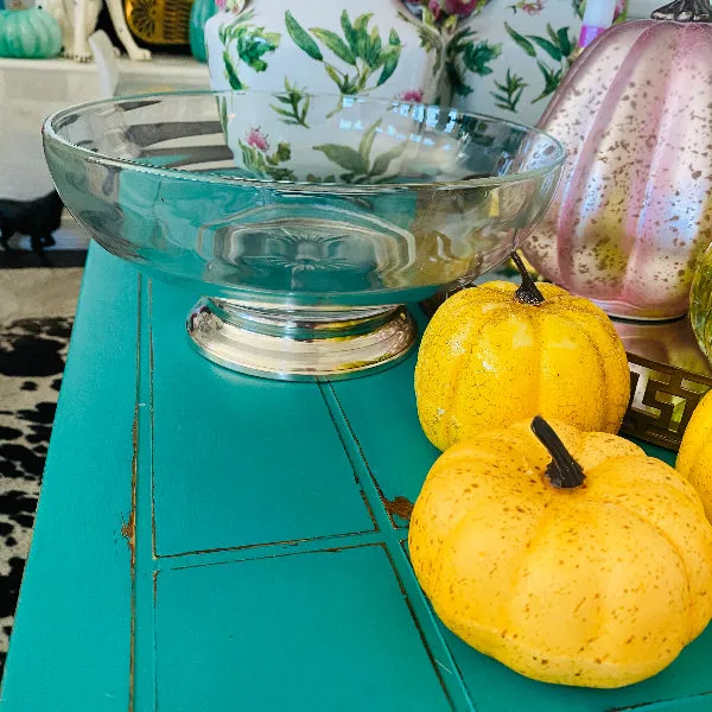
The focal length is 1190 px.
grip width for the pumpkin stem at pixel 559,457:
10 mm
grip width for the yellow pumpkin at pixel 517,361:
85 mm
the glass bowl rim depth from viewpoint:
466 mm
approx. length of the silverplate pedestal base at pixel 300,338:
107 mm
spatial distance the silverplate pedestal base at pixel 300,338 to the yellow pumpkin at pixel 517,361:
132 mm
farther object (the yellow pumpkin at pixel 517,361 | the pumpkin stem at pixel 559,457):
the yellow pumpkin
